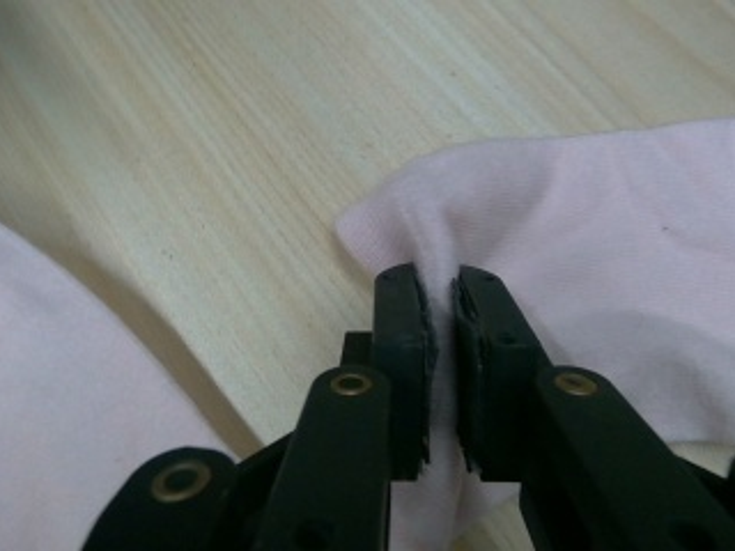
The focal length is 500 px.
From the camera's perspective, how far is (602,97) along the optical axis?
12.6 cm

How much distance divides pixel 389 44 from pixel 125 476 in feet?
0.40

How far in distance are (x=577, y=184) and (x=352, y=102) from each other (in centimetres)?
6.2

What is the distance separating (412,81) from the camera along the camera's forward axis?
0.427 ft

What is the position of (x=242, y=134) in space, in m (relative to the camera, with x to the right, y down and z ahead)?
(-0.032, -0.036, 0.130)

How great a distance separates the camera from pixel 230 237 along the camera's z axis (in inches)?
4.86

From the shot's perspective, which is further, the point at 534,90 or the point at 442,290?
the point at 534,90

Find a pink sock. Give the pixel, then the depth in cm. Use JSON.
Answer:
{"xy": [648, 265], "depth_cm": 9.4}

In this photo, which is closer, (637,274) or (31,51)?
(637,274)

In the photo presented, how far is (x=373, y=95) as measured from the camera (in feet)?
0.43

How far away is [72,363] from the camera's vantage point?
0.374ft

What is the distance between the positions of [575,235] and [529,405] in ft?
0.13

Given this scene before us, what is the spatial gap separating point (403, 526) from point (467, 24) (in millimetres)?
123

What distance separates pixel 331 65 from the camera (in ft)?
0.44

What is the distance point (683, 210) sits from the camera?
9.5cm

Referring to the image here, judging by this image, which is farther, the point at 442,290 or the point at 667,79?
the point at 667,79

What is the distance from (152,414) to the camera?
0.11 meters

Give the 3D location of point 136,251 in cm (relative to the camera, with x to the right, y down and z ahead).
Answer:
(-5.6, -0.6, 12.4)
